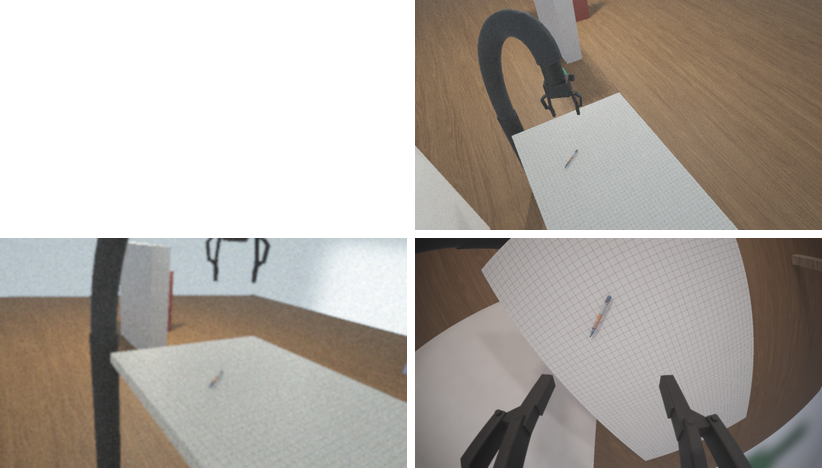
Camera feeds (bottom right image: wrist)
Q1. Would you say the point at 614,276 is behind the point at 624,329, depth-wise, from the camera's view?
1) Yes
2) No
A1. 2

Q2. depth from camera for the pen at pixel 600,314
1) 12.6 inches
2) 6.6 inches
3) 46.9 inches
4) 24.3 inches
A2. 1

Q3. Quick check: how far is the pen at pixel 600,314 from the point at 662,333?
1) 9.3 inches
2) 15.5 inches
3) 5.6 inches
A3. 3

